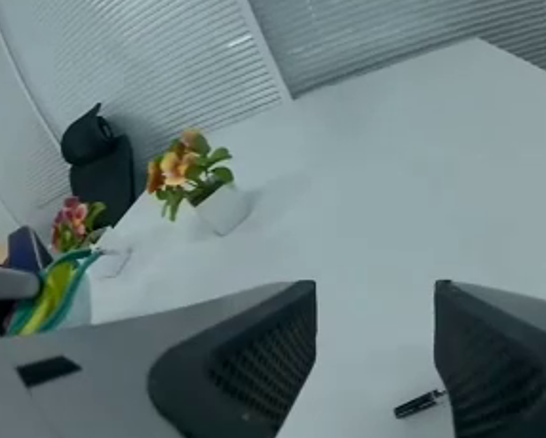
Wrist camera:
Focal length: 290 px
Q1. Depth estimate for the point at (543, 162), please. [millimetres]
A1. Approximately 214 millimeters

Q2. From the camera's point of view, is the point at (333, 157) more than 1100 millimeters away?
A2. No

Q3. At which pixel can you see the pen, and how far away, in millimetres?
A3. (419, 402), 168 millimeters

